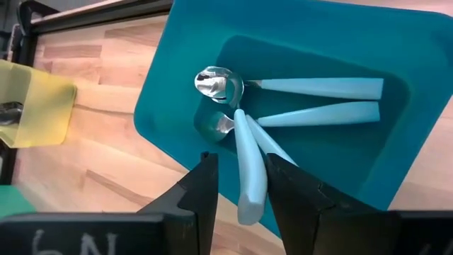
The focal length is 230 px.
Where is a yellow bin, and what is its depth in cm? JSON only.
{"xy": [33, 88], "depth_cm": 34.0}
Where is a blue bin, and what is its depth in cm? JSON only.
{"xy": [285, 38], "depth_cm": 18.7}
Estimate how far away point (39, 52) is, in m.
0.503
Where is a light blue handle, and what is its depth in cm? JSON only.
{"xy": [354, 112], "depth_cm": 15.9}
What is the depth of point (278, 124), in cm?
18.8
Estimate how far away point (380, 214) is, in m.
0.043
